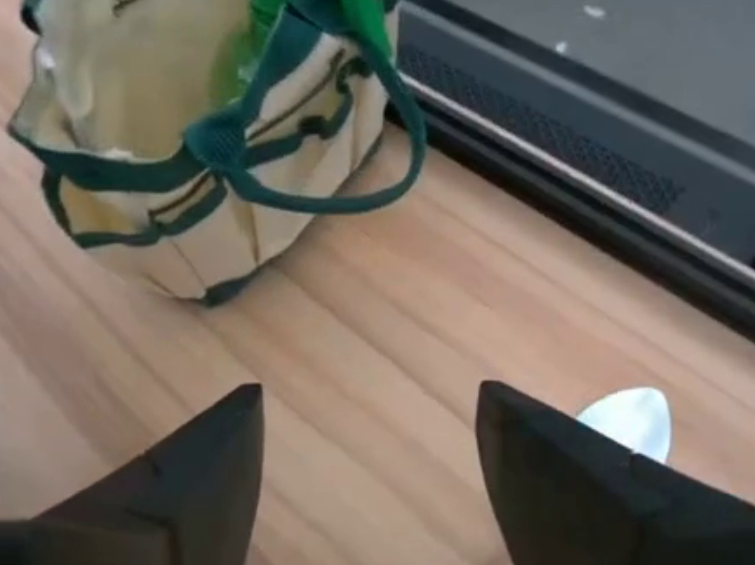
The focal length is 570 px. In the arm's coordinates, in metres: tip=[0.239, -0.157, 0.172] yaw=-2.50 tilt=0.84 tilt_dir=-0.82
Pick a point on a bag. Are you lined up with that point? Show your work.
Bag: at (188, 185)
Spot straight below the gripper: (389, 522)
Gap right in the picture ≈ -0.072 m
Gap up in the picture ≈ 0.115 m
Picture right, in the arm's axes = (cos(yaw), sin(yaw)) = (cos(-2.50), sin(-2.50)) = (-0.801, -0.598)
Picture up, in the arm's axes = (-sin(yaw), cos(yaw)) = (0.598, -0.801)
Move = gap right × picture right + gap up × picture up = -0.072 × (-0.801, -0.598) + 0.115 × (0.598, -0.801) = (0.126, -0.049) m
New position = tip + move = (0.239, -0.157) + (0.126, -0.049) = (0.365, -0.206) m
Length of the move = √(0.126² + (-0.049)²) = 0.135 m
Lined up (within 0.02 m)? 0.135 ≥ 0.02, so no
